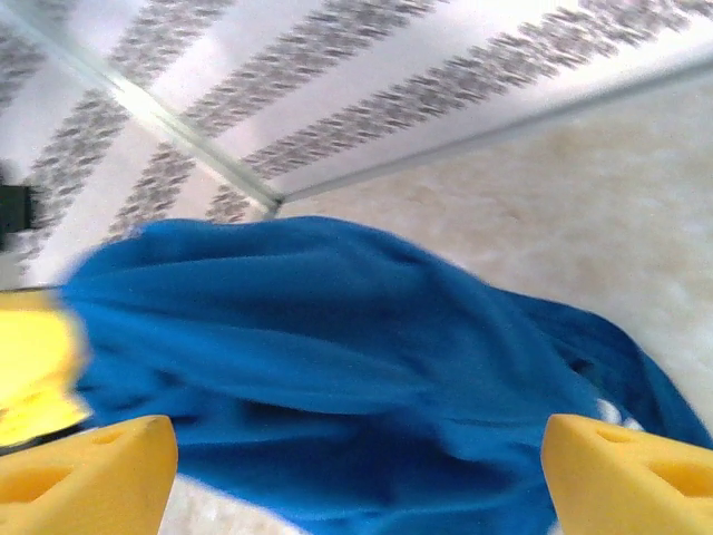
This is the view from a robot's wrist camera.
* **sensor-to-pixel <635, 265> distance:** 367 millimeters
* **sensor-to-blue cloth at <334, 357> distance:** 144 millimeters
* **sensor-to-pixel <607, 133> distance:** 450 millimeters
* **sensor-to-pixel <145, 424> distance:** 83 millimeters
* **sensor-to-pixel <383, 320> distance:** 165 millimeters
* **sensor-to-pixel <478, 191> distance:** 534 millimeters
* **camera depth of pixel <328, 195>:** 776 millimeters
* **pixel <284, 502> distance to camera:** 148 millimeters
